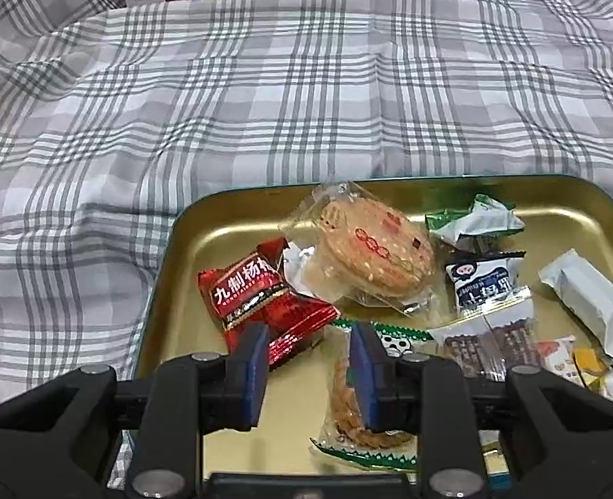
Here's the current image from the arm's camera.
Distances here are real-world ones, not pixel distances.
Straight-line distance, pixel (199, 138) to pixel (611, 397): 0.332 m.
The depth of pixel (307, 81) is 0.429 m.
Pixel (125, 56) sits 0.488 m from the camera.
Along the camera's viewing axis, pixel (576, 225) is 0.333 m out.
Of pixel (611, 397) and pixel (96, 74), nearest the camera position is pixel (611, 397).
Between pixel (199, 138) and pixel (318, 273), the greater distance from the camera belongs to pixel (199, 138).
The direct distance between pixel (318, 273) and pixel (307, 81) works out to 0.203 m.
